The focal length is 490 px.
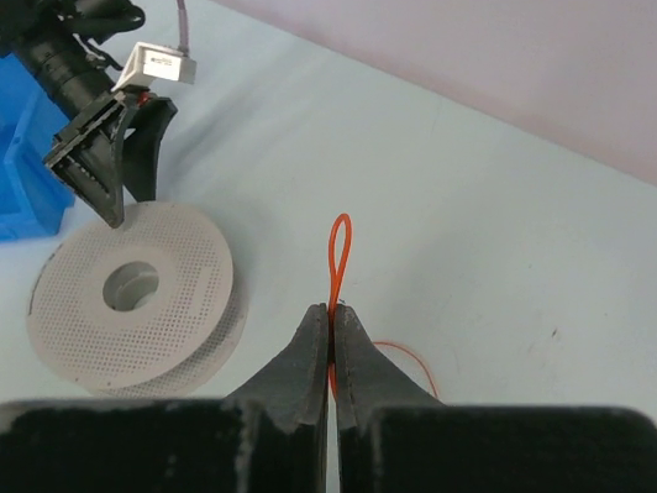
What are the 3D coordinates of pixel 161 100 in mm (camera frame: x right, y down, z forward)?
(-179, -155, 521)

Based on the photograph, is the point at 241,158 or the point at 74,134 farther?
the point at 241,158

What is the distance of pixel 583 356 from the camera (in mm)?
457

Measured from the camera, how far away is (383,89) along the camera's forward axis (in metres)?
0.681

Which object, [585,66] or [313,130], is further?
[313,130]

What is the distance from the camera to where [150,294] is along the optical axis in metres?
0.497

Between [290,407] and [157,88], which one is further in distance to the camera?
[157,88]

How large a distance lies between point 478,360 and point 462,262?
0.364ft

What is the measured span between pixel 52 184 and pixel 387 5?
470 millimetres

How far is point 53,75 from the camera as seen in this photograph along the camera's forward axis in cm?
44.8

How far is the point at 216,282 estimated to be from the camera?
1.496 feet

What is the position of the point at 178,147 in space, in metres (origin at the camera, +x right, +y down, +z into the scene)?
(-0.200, -0.131, 0.650)

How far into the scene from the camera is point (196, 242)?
1.581 feet

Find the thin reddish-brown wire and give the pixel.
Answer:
(342, 220)

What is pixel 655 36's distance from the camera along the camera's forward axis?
466 mm

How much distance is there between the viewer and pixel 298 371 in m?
0.092

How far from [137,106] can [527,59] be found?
432mm

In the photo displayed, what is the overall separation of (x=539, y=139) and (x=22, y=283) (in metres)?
0.645
